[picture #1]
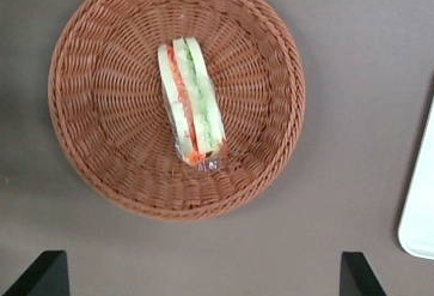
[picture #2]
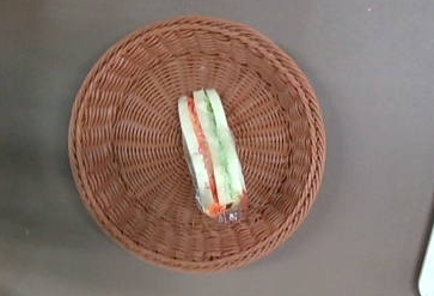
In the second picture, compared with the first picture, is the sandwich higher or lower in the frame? Lower
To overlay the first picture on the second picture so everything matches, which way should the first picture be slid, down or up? Down
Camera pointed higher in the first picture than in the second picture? No
